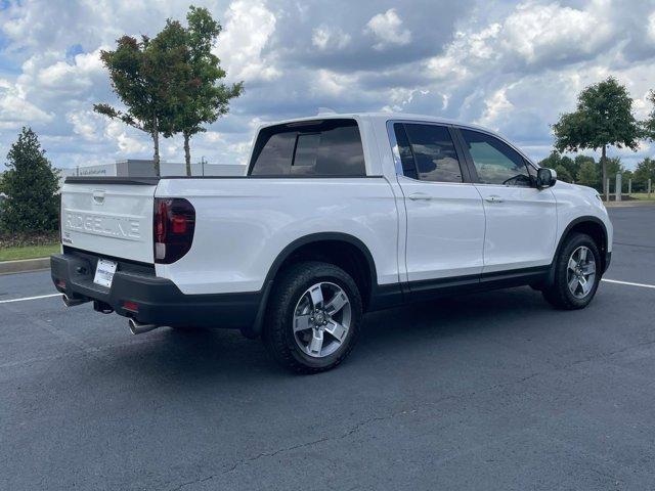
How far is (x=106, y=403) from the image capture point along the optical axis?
408 cm

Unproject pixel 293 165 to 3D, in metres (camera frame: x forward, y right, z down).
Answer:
(5.61, -0.30, -0.71)

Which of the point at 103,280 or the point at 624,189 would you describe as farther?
the point at 624,189

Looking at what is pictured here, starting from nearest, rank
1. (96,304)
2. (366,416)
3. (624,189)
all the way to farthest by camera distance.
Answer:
(366,416) → (96,304) → (624,189)

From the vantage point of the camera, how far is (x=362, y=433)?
3.54 m

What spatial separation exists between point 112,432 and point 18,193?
12.0 meters

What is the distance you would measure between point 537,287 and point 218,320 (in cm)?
368

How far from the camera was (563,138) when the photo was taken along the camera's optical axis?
35.1m

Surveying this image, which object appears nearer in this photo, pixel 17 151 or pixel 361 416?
pixel 361 416

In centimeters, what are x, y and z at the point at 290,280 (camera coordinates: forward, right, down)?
(435, -26, 24)

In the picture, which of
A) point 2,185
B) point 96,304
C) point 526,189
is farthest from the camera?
point 2,185

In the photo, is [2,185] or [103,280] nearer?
[103,280]

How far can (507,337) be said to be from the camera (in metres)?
5.55

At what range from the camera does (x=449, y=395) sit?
4109 millimetres

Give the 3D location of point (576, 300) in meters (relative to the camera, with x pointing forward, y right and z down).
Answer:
(6.47, 2.55, 0.56)

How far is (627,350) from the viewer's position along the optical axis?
5.10 meters

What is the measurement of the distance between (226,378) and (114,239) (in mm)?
1253

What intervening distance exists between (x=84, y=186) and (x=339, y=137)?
204 centimetres

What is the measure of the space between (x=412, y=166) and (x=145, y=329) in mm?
2443

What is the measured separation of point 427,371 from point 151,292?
2.05 meters

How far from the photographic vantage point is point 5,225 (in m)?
14.0

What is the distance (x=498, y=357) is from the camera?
494 cm

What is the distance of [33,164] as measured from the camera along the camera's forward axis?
1429 centimetres
